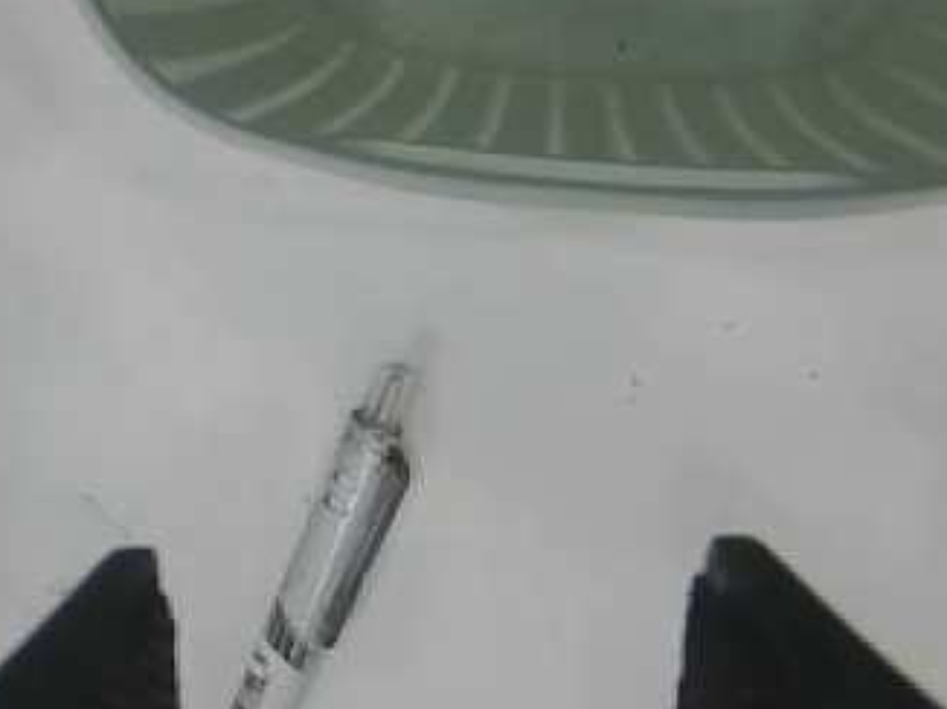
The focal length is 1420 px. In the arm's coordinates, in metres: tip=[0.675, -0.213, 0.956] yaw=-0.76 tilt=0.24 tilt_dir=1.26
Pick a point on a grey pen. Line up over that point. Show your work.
Grey pen: pixel (364, 486)
Spot straight below the gripper: (490, 245)
Error right in the image ≈ -0.024 m
Error up in the image ≈ -0.046 m
Image right, in the arm's axes = (cos(yaw), sin(yaw)) = (cos(-0.76), sin(-0.76)) = (0.725, -0.689)
Image up, in the arm's axes = (-sin(yaw), cos(yaw)) = (0.689, 0.725)
Move = error right * image right + error up * image up = -0.024 * (0.725, -0.689) + (-0.046) * (0.689, 0.725) = (-0.049, -0.017) m
Target = tip + move = (0.675, -0.213) + (-0.049, -0.017) = (0.626, -0.230) m
Length of the move = sqrt((-0.049)^2 + (-0.017)^2) = 0.052 m
Lined up to begin with (within 0.02 m)? 0.052 >= 0.02, so no
